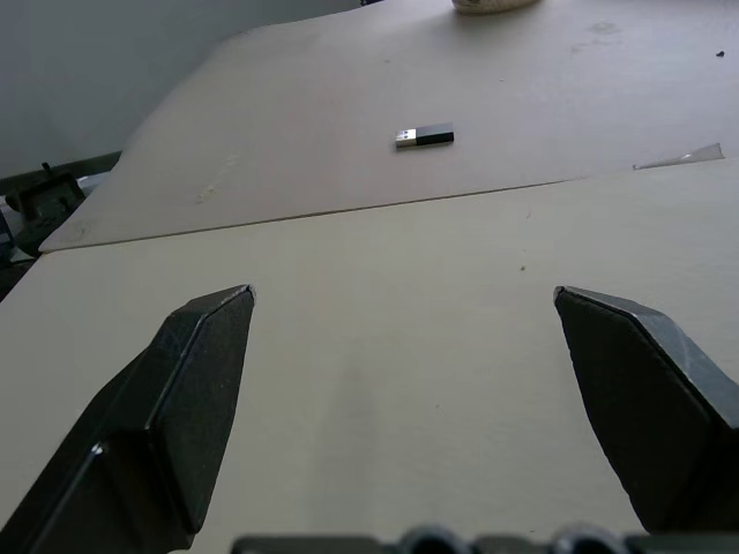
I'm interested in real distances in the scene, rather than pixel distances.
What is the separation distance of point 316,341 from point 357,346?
1.6cm

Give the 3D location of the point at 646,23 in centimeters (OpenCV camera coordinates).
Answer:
(20.1, -18.2, 31.9)

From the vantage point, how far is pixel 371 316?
0.17 m

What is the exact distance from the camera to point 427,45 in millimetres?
400

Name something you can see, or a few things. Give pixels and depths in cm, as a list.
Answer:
- small black stick [424, 136]: 26.4 cm

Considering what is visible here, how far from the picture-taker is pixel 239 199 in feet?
0.87

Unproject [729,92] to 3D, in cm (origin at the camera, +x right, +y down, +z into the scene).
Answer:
(18.6, -9.5, 22.8)

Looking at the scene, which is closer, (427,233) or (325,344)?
(325,344)

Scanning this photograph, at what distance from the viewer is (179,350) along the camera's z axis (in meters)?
0.07

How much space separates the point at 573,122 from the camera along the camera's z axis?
242 millimetres

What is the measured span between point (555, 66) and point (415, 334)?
24.1 centimetres

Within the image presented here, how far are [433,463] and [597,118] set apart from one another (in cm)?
20.6

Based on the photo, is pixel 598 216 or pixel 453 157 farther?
pixel 453 157

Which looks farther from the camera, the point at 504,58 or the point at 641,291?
the point at 504,58

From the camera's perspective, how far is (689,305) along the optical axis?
142 millimetres

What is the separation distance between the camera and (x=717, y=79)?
0.24m

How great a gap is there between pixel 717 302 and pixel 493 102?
188mm

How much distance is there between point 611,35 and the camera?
1.050 ft
